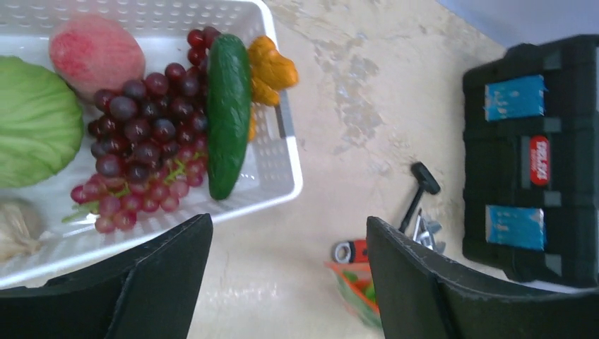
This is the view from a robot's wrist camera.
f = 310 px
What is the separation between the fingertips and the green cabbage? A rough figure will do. The green cabbage lies roughly 0.21m from the fingertips.
